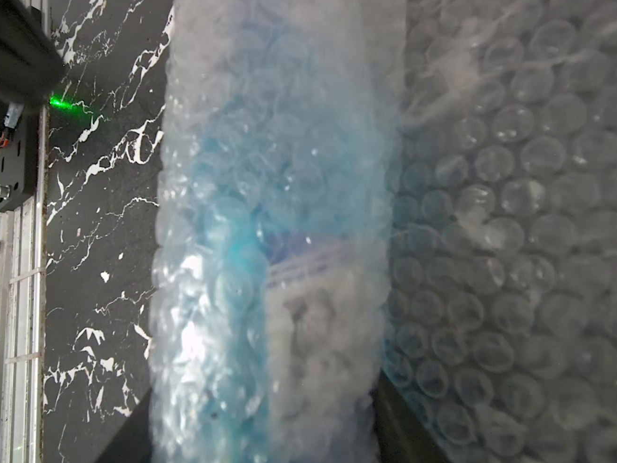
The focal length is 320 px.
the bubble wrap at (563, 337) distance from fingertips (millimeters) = 77
